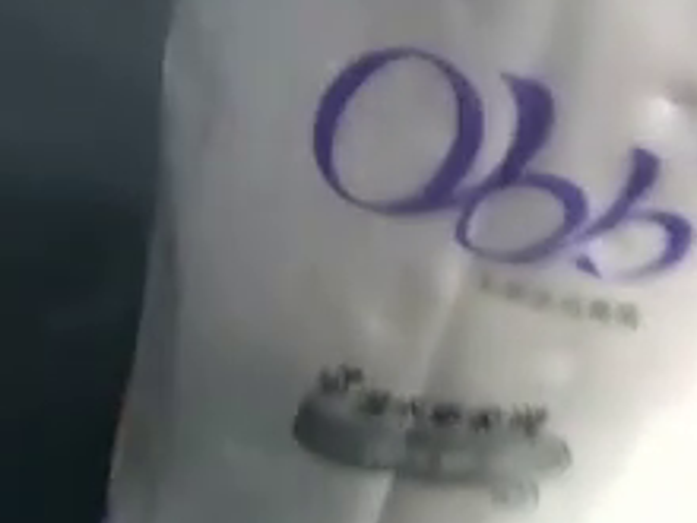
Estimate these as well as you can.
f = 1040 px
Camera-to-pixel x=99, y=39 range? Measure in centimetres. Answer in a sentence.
The camera sees pixel x=99, y=39 at a depth of 33.2 centimeters.
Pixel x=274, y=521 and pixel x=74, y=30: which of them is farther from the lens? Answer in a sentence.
Of pixel x=274, y=521 and pixel x=74, y=30, the one with the larger depth is pixel x=74, y=30.
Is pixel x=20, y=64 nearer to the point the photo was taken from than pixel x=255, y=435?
No.
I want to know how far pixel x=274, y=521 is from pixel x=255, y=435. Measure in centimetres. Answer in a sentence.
The actual distance between pixel x=274, y=521 and pixel x=255, y=435 is close to 0.9 centimeters.
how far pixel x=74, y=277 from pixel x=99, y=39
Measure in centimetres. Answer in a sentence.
A straight line from pixel x=74, y=277 to pixel x=99, y=39 would be 11.8 centimeters long.
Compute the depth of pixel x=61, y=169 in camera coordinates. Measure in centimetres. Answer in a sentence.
From the look of it, pixel x=61, y=169 is 27.4 centimeters from the camera.
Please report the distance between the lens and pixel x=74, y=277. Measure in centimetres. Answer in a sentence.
The depth of pixel x=74, y=277 is 24.2 centimeters.
